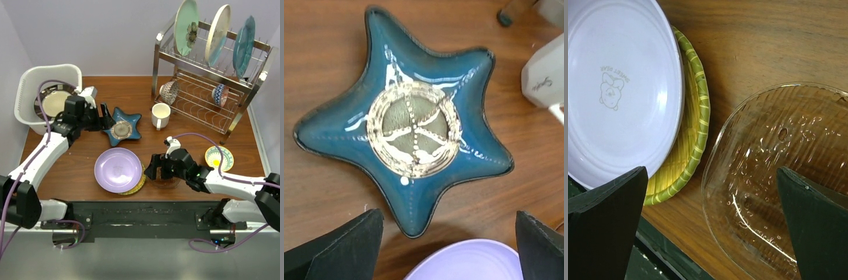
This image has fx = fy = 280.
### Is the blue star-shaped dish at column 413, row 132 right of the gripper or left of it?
Left

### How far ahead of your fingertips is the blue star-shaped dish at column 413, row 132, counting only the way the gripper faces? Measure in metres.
0.152 metres

